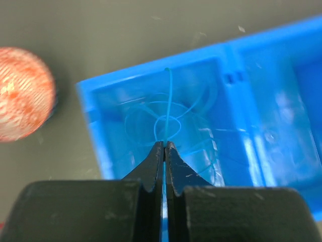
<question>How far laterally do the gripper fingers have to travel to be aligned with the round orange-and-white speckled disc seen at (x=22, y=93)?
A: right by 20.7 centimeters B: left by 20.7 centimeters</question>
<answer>B</answer>
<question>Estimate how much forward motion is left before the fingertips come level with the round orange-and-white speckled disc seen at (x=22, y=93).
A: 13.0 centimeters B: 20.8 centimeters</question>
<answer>A</answer>
